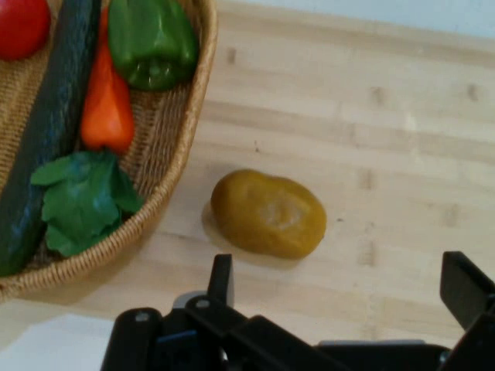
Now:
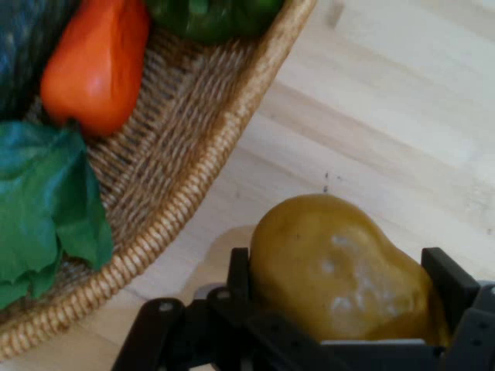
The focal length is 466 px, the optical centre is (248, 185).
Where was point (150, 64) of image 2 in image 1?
[134, 111]
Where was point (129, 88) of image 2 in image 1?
[129, 122]
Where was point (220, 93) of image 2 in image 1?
[179, 114]
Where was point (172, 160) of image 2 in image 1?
[163, 156]
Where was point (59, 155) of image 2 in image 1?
[104, 164]
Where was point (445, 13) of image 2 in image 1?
[295, 36]
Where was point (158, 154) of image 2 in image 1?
[154, 156]
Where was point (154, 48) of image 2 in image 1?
[133, 101]
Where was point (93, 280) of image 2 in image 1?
[145, 199]
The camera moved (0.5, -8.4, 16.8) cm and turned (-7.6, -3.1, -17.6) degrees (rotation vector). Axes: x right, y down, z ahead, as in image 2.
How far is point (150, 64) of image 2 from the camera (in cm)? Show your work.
Same point in image 1: (134, 111)
Lens distortion: small
With the camera's turn undone = (134, 111) rotated by (7.6, 3.1, 17.6) degrees = (194, 20)
Shift in x = 194 − 150 = 44 px
Pixels from centre = 194 − 248 = -54 px
Depth = (focal length × move right − pixels from centre × move ahead) ÷ shift = (466 × 0.5 − (-54) × 16.8) ÷ 44 = (233 − (-907.2)) ÷ 44 = 1140.2 ÷ 44 = 25.9 cm
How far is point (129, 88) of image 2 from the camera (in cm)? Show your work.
Same point in image 1: (129, 122)
Lens distortion: small
With the camera's turn undone = (129, 122) rotated by (7.6, 3.1, 17.6) degrees = (186, 29)
Shift in y = 29 − 88 = -59 px
Pixels from centre = 29 − 185 = -156 px
Depth = (focal length × move down − pixels from centre × move ahead) ÷ shift = (466 × (-8.4) − (-156) × 16.8) ÷ (-59) = (-3914.4 − (-2620.8)) ÷ (-59) = -1293.6 ÷ (-59) = 21.9 cm
